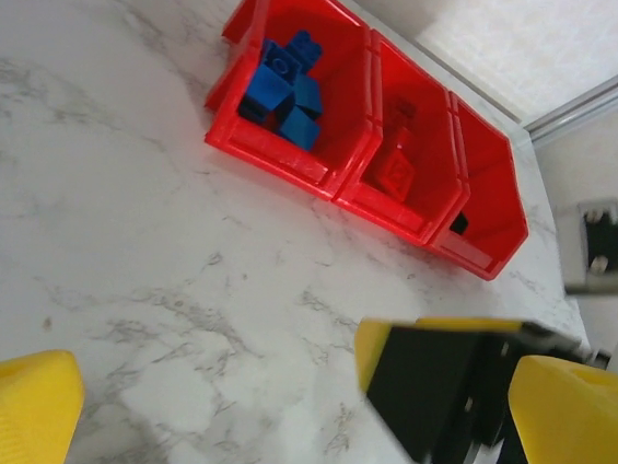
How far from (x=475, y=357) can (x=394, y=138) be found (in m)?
0.324

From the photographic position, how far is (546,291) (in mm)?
646

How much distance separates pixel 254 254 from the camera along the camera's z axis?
336 mm

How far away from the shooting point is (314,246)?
1.243ft

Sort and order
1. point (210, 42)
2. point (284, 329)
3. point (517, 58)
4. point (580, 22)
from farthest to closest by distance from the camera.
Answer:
point (517, 58) → point (580, 22) → point (210, 42) → point (284, 329)

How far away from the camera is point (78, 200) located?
0.868 ft

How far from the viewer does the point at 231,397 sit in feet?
0.922

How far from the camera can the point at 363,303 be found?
39.2 cm

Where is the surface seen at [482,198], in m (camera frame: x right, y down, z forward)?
(0.211, -0.040, 0.530)

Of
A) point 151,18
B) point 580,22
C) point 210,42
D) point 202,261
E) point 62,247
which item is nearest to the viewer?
point 62,247

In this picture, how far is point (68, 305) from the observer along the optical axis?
0.785ft

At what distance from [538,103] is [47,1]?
0.827 m

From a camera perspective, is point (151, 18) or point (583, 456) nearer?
point (583, 456)

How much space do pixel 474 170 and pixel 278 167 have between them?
31.0 centimetres

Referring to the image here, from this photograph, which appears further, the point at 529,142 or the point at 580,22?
the point at 529,142

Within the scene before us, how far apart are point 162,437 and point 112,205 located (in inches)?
5.87

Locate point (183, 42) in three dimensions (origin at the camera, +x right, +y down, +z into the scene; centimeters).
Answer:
(-10.9, -16.5, 36.9)

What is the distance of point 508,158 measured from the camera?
52.8 centimetres

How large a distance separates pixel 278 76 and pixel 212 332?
0.198 metres

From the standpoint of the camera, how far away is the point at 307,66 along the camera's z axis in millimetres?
404

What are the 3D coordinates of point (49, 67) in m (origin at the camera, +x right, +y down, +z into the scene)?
(-0.177, -0.112, 0.285)

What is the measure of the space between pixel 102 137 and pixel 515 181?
445 millimetres

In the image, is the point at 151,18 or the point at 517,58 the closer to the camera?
the point at 151,18
